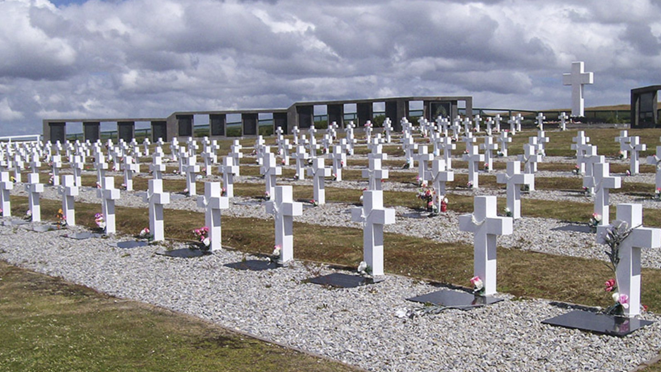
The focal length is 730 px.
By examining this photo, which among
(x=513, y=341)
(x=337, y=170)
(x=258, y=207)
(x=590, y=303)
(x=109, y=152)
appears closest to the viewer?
(x=513, y=341)

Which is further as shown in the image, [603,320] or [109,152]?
[109,152]

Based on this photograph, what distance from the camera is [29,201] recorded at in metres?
22.0

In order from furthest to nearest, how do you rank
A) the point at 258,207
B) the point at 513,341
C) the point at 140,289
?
1. the point at 258,207
2. the point at 140,289
3. the point at 513,341

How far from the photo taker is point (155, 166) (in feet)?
84.4

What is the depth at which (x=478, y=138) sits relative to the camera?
41414 mm

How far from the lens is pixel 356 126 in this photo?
53.6 m

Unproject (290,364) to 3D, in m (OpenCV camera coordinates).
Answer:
(-0.42, 1.90, 7.82)

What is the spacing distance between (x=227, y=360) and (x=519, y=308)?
426 cm

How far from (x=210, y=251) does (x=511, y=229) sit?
23.0ft

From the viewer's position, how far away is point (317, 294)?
11.4 m

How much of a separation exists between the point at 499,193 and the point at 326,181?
745 centimetres

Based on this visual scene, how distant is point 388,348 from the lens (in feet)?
27.4

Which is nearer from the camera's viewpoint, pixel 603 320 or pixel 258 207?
pixel 603 320

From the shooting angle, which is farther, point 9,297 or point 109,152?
point 109,152

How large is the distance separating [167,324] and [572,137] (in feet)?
111

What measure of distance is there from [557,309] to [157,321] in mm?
5387

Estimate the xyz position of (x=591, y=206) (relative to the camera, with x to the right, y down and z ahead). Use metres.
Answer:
(6.78, 0.53, 18.79)

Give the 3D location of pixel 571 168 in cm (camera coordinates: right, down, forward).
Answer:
(931, -69, 2797)

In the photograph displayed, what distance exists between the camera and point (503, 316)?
9.60 m

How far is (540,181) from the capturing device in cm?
2453

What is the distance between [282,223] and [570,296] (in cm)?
565

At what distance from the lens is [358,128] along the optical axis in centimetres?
5292
